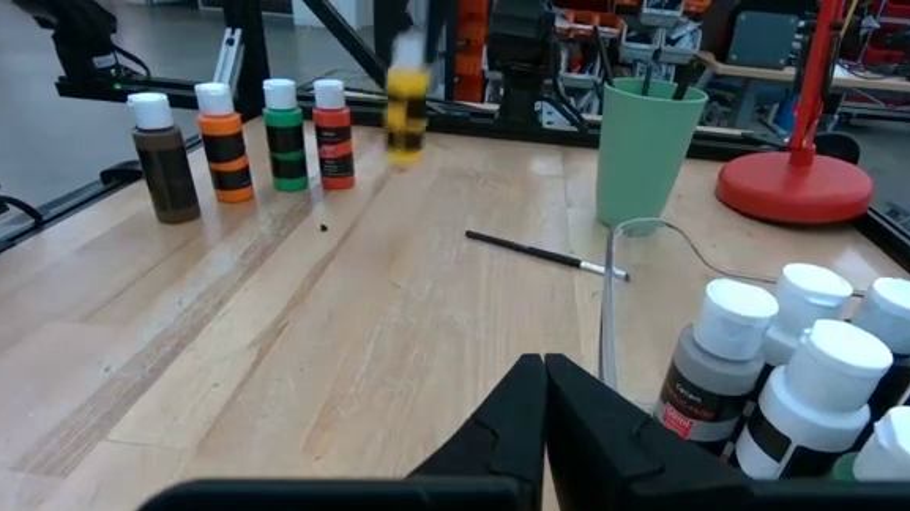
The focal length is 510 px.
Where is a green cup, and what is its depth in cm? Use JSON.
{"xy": [648, 123], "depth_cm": 41.8}
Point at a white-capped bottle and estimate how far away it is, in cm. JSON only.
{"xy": [715, 368], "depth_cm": 19.9}
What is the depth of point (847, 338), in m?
0.182
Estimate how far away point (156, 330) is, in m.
0.315
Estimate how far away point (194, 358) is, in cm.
29.8
